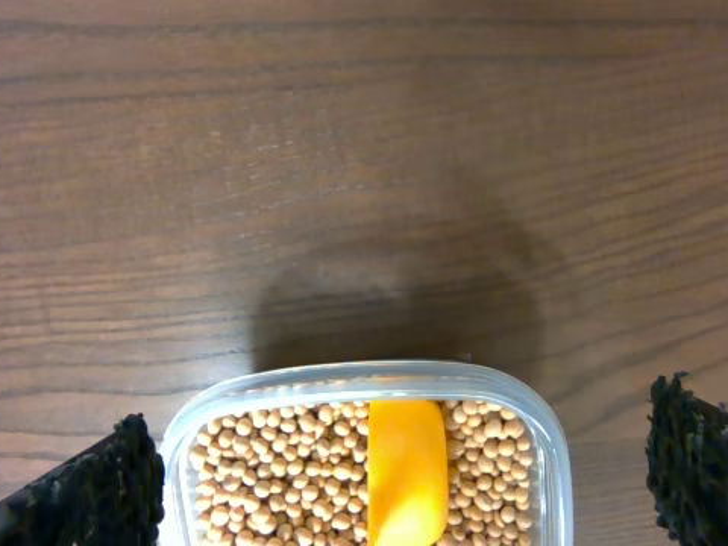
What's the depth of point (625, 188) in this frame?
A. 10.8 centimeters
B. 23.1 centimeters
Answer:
B
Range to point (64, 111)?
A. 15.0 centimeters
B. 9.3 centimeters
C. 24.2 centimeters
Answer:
C
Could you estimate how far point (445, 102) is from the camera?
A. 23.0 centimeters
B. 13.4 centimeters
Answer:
A
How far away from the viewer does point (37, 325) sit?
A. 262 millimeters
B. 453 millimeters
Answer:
A
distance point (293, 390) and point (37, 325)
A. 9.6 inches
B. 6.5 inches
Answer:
B
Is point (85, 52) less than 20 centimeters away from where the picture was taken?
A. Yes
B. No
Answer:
B
